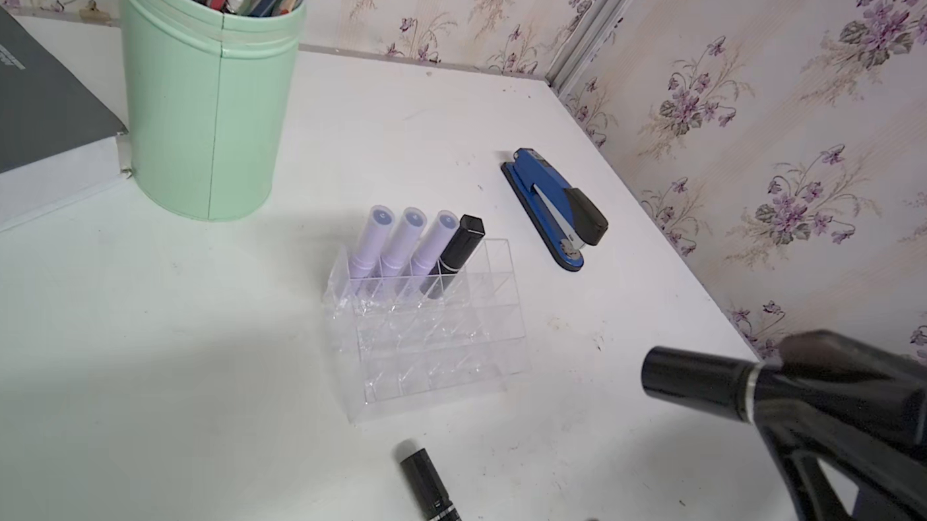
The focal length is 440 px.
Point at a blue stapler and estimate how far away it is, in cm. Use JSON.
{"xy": [568, 219], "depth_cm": 49.7}
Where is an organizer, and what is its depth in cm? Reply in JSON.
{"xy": [423, 335], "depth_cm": 36.9}
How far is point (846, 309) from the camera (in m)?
0.582
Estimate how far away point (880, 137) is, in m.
0.533
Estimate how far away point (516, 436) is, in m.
0.364
